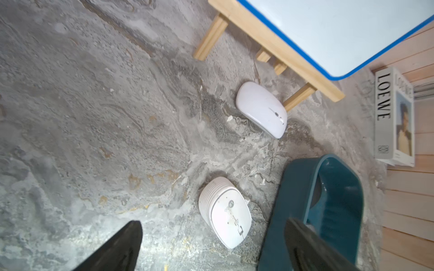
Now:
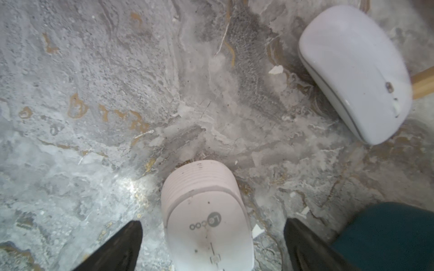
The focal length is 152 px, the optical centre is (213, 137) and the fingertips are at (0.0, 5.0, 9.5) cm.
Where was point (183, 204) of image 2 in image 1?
[216, 204]
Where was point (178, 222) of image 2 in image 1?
[217, 212]
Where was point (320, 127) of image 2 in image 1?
[257, 138]
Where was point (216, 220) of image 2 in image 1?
[232, 204]
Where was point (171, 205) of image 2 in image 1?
[211, 208]
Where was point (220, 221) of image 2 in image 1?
[233, 203]
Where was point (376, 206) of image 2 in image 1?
[289, 164]
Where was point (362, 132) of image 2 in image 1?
[272, 134]
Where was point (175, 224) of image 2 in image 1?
[216, 214]
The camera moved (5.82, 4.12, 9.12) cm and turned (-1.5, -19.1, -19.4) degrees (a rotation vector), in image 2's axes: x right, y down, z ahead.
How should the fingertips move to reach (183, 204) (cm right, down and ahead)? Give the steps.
Same point in image 1: (216, 204)
Lens distortion: small
Corrected for the turn = (216, 204) rotated by (1.5, 19.1, 19.4) degrees = (244, 208)
Shift in x = 244 - 183 = 61 px
Pixels from centre = 244 - 213 = 31 px
Depth = (focal length * move right - pixels from centre * move ahead) / shift = (152 * 5.82 - 31 * 9.12) / 61 = (884.64 - 282.72) / 61 = 601.92 / 61 = 9.9 cm
Right of the camera ~ -1.9 cm
Down from the camera ~ 4.0 cm
From the fingertips = (right, down, depth) - fingertips = (-1.9, 4.0, 9.9) - (0.0, 5.0, 9.5) = (-1.9, -1.0, 0.4) cm
Between the fingers? maybe
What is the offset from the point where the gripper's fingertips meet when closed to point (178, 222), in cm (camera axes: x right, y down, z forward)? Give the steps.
Same point in image 1: (217, 212)
Lens distortion: small
Corrected for the turn = (217, 212) rotated by (1.5, 19.1, 19.4) degrees = (243, 216)
Shift in x = 243 - 178 = 65 px
Pixels from centre = 243 - 213 = 30 px
Depth = (focal length * move right - pixels from centre * move ahead) / shift = (152 * 5.82 - 30 * 9.12) / 65 = (884.64 - 273.6) / 65 = 611.04 / 65 = 9.4 cm
Right of the camera ~ -2.1 cm
Down from the camera ~ 4.9 cm
From the fingertips = (right, down, depth) - fingertips = (-2.1, 4.9, 9.4) - (0.0, 5.0, 9.5) = (-2.1, -0.1, -0.1) cm
Between the fingers? maybe
